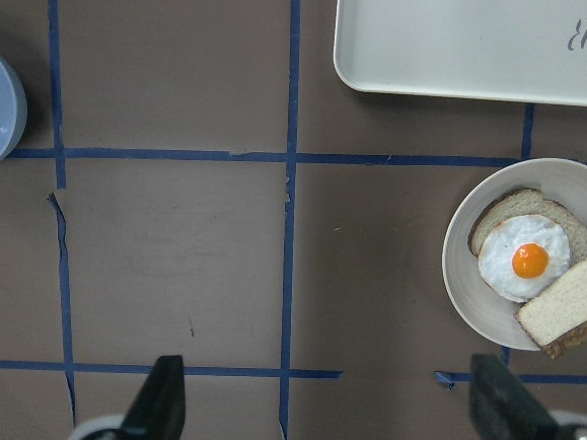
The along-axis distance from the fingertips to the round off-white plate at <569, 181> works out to three hundred twenty-two millimetres.
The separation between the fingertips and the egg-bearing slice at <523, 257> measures three hundred eighty millimetres.
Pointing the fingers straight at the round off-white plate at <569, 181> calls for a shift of two hundred seventy millimetres to the right and thirty-eight millimetres up.
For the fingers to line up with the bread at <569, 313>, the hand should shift two hundred forty-nine millimetres to the right.
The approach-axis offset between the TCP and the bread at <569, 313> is two hundred seventy-one millimetres.
